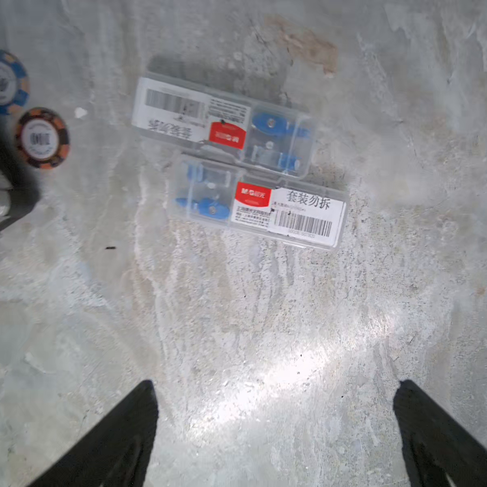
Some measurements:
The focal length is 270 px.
Q1. Could you tell me how far to the left or right the poker chip at [41, 129] is from the fingers?
A1. 0.172 meters left.

Q2. What is the depth gap between the gripper fingertips and the poker chip at [41, 129], along the approach direction only?
A2. About 0.152 meters.

Q3. Homework: given the wrist camera view, must the robot's hand move up or down to point directly at the poker chip at [41, 129]?
A3. Up.

